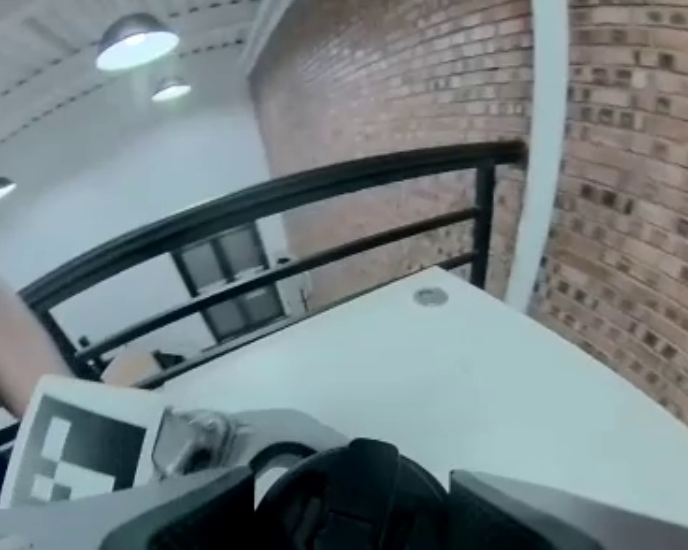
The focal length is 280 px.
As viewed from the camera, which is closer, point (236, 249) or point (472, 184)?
point (472, 184)

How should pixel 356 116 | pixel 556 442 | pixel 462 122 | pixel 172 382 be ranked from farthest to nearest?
pixel 356 116, pixel 462 122, pixel 172 382, pixel 556 442

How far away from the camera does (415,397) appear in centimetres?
33.4

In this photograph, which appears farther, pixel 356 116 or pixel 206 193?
pixel 206 193

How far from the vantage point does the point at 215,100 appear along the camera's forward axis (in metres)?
3.954

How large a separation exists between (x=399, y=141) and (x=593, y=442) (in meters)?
1.659

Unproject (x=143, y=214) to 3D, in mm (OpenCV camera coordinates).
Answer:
(-2999, -1022, 3842)

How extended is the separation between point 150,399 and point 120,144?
5.028 metres

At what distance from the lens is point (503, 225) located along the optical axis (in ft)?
3.581

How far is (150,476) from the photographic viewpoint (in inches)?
3.52

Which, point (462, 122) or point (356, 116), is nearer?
point (462, 122)

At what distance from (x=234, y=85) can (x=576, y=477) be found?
5308 millimetres

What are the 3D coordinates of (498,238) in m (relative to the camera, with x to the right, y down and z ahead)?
(0.659, -0.177, 1.138)

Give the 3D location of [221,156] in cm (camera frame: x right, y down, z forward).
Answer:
(-188.9, -190.0, 423.9)

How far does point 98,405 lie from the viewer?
98 millimetres

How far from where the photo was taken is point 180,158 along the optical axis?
3943 millimetres

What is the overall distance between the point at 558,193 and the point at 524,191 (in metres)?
0.135

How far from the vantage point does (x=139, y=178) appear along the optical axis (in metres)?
3.723

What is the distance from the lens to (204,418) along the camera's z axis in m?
0.136

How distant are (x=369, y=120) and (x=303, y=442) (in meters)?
1.978

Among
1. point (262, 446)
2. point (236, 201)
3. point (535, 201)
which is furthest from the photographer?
point (535, 201)

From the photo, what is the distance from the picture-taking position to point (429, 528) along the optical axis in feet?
0.216

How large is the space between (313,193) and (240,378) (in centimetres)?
47.2
